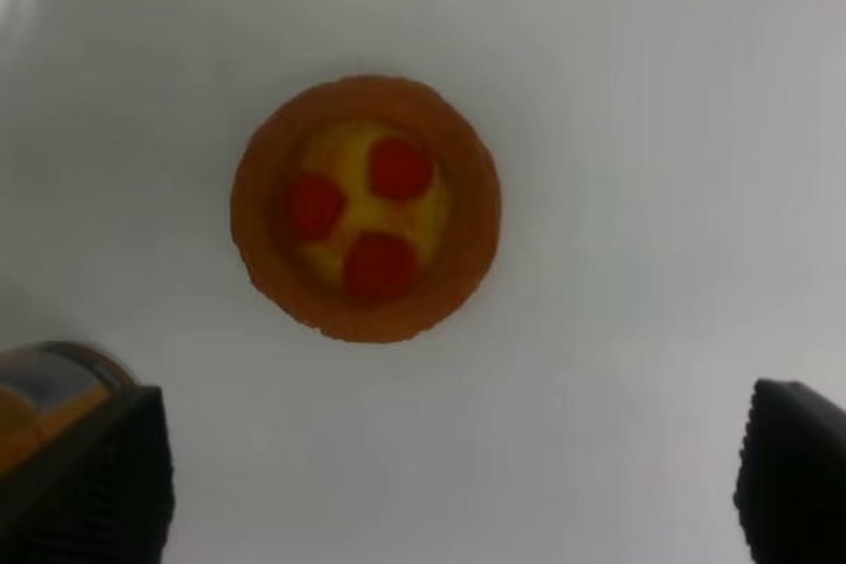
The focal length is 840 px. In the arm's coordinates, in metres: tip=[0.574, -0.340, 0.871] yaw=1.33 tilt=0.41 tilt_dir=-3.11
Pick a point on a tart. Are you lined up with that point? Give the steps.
Tart: at (366, 208)
Spot straight below the gripper: (510, 334)
Gap right in the image ≈ -0.037 m
Gap up in the image ≈ 0.038 m
Image right, in the arm's axes = (cos(yaw), sin(yaw)) = (cos(1.33), sin(1.33)) = (0.238, 0.971)
Image up, in the arm's axes = (-sin(yaw), cos(yaw)) = (-0.971, 0.238)
Move = gap right × image right + gap up × image up = -0.037 × (0.238, 0.971) + 0.038 × (-0.971, 0.238) = (-0.046, -0.027) m
Target = tip + move = (0.574, -0.340) + (-0.046, -0.027) = (0.528, -0.367) m
Distance to move = √((-0.046)² + (-0.027)²) = 0.053 m
Lined up (within 0.02 m)? 0.053 ≥ 0.02, so no
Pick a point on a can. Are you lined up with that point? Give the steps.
Can: at (42, 401)
Spot straight below the gripper: (510, 334)
Gap right in the image ≈ -0.120 m
Gap up in the image ≈ -0.011 m
Image right, in the arm's axes = (cos(yaw), sin(yaw)) = (cos(1.33), sin(1.33)) = (0.238, 0.971)
Image up, in the arm's axes = (-sin(yaw), cos(yaw)) = (-0.971, 0.238)
Move = gap right × image right + gap up × image up = -0.120 × (0.238, 0.971) + (-0.011) × (-0.971, 0.238) = (-0.018, -0.119) m
Target = tip + move = (0.574, -0.340) + (-0.018, -0.119) = (0.556, -0.459) m
Distance to move = √((-0.018)² + (-0.119)²) = 0.120 m
Lined up (within 0.02 m)? 0.120 ≥ 0.02, so no
